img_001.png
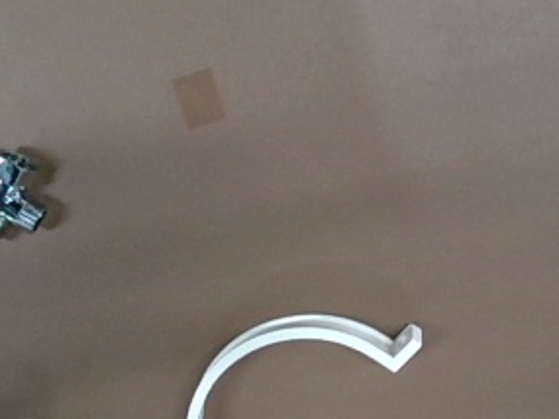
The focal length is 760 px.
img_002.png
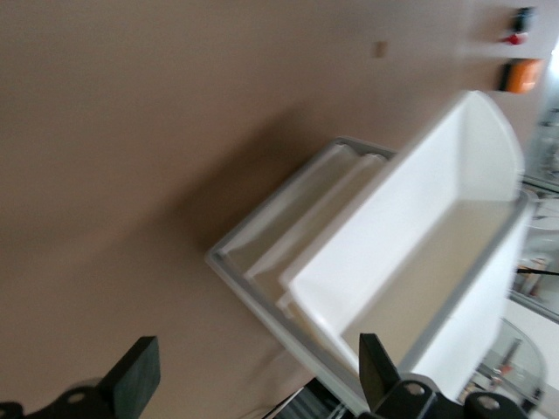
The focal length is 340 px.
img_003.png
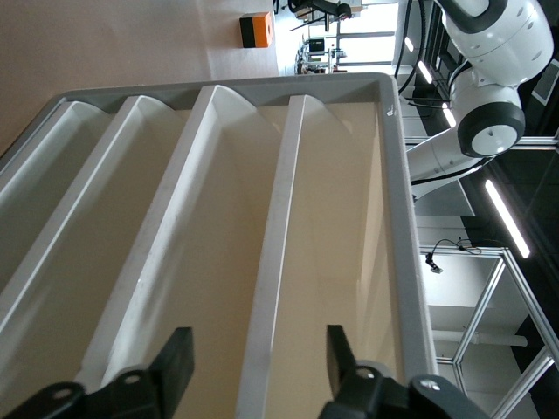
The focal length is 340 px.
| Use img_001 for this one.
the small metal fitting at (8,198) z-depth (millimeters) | 460 |
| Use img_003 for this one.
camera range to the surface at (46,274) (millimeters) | 191 |
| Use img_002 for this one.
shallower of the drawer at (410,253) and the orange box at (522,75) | drawer |
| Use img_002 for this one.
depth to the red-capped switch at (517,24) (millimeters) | 810 |
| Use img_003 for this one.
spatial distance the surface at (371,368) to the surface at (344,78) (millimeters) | 211 |
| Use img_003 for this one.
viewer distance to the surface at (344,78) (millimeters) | 255 |
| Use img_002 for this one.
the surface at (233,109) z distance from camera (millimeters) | 406 |
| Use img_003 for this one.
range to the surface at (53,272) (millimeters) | 194 |
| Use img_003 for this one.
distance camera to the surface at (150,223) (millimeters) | 182 |
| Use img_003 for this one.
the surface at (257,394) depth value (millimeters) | 138 |
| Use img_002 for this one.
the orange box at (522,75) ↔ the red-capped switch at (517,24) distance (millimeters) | 119 |
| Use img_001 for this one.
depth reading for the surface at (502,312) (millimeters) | 468 |
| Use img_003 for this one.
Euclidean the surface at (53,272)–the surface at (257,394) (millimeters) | 141 |
